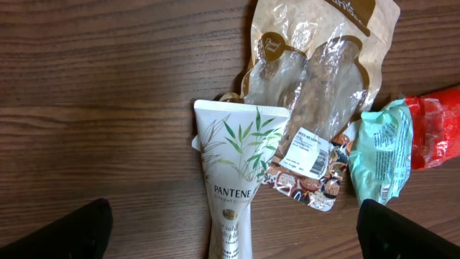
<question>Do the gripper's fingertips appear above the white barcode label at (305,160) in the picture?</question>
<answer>no</answer>
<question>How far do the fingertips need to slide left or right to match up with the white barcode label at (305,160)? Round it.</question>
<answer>right: 7 centimeters</answer>
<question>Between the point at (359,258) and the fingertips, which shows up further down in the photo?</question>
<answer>the point at (359,258)</answer>
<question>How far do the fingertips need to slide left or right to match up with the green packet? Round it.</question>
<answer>right: 15 centimeters</answer>
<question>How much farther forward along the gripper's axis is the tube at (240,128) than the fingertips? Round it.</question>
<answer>11 centimeters</answer>
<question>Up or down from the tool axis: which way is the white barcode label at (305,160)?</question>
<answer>down</answer>
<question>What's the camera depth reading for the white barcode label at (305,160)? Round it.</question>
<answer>22 centimeters</answer>
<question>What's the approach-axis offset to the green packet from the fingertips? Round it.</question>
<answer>13 centimeters</answer>
